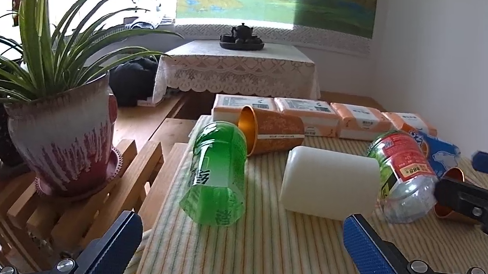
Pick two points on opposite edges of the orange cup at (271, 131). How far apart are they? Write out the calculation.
Physical size ≈ 6.0 cm
Opposite edges: (268, 110), (274, 151)
Size in pixels = √((274 - 268)² + (151 - 110)²) = 41 px
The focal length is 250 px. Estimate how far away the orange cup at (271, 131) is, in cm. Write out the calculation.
Depth = focal length × physical size / size in pixels = 250 × 6.0 / 41 = 36.6 cm
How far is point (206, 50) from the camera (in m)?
1.156
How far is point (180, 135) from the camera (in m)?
1.052
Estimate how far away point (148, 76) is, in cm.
124.3
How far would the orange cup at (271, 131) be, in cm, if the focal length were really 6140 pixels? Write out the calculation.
Depth = focal length × physical size / size in pixels = 6140 × 6.0 / 41 = 898.5 cm
